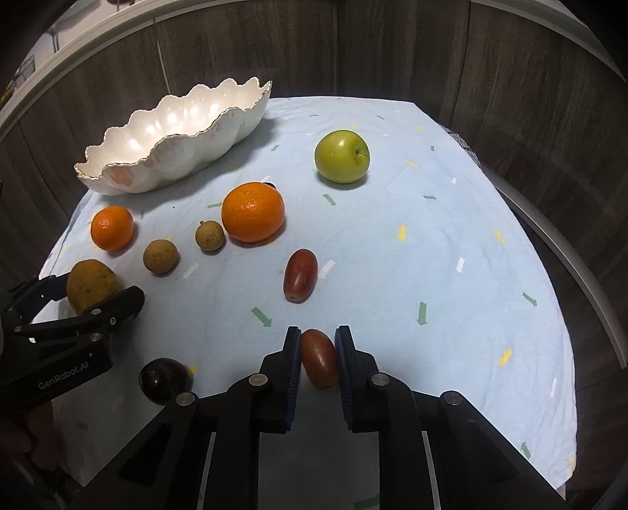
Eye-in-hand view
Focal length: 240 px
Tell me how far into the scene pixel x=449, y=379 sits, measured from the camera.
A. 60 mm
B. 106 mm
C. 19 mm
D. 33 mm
B
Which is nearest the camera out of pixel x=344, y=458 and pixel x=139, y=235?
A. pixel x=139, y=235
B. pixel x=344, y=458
B
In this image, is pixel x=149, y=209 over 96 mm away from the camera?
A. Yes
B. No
A
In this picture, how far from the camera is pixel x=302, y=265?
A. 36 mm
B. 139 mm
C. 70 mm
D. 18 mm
B
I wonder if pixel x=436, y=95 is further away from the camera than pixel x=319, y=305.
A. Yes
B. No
A
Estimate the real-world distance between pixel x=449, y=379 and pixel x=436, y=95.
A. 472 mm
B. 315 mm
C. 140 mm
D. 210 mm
A
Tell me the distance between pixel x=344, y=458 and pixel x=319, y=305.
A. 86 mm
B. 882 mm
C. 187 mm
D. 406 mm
A
